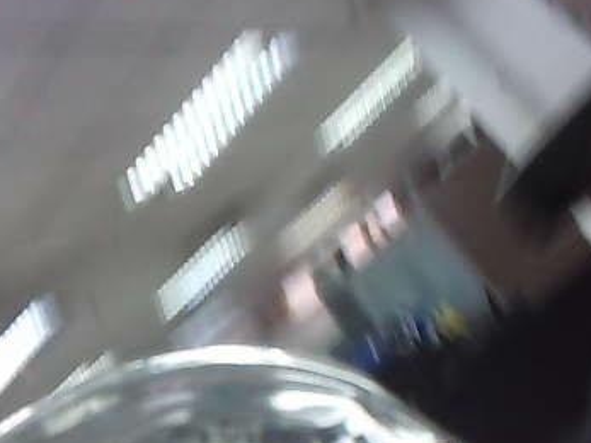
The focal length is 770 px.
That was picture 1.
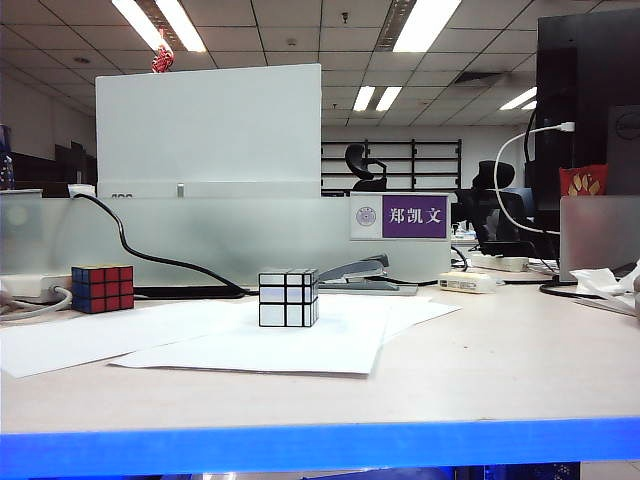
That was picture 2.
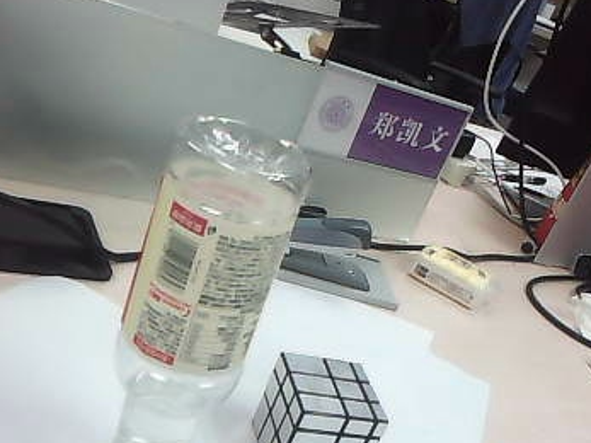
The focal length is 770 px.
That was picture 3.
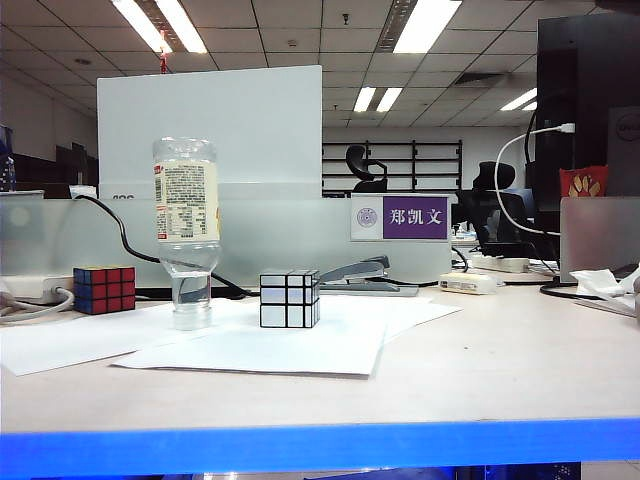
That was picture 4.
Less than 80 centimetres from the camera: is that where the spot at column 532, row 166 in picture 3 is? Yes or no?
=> no
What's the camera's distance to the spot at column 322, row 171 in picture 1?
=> Its depth is about 590 centimetres.
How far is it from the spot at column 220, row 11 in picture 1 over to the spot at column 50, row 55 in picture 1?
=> I'd say 75 centimetres.
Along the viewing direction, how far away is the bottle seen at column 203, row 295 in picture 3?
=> Somewhere near 34 centimetres.
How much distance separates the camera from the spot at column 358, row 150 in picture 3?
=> Maybe 78 centimetres.
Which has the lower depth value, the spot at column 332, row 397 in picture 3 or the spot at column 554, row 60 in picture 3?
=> The spot at column 332, row 397 in picture 3.
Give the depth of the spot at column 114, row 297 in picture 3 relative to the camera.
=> I'd estimate 57 centimetres.
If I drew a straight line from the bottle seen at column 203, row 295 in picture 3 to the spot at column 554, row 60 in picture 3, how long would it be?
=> It's about 88 centimetres.
